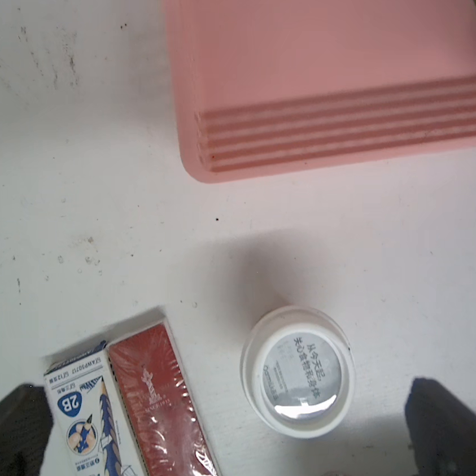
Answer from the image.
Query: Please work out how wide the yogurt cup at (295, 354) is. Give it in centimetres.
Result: 6.9 cm
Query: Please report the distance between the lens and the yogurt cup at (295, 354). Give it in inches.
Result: 9.2 in
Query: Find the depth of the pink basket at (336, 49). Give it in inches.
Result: 12.9 in
